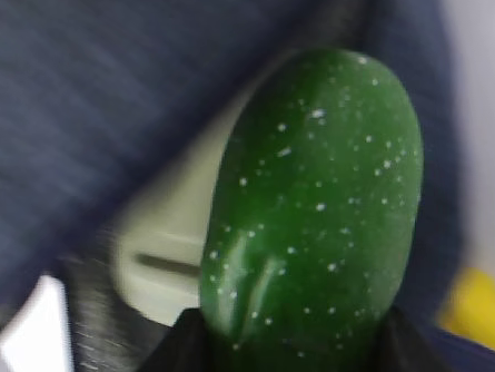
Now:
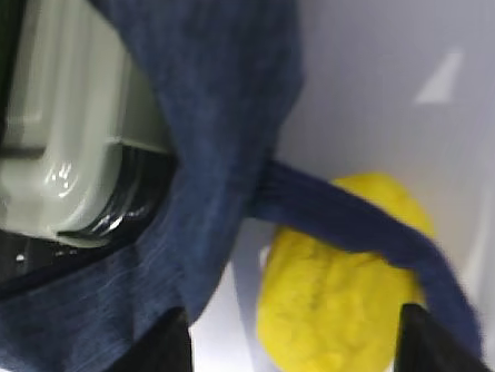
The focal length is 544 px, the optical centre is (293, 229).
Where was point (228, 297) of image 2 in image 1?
hidden
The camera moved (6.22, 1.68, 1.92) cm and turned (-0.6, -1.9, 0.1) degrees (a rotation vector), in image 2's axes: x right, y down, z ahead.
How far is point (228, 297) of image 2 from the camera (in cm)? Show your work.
Match in image 1: hidden, so can't triangulate
Depth: about 26.5 cm
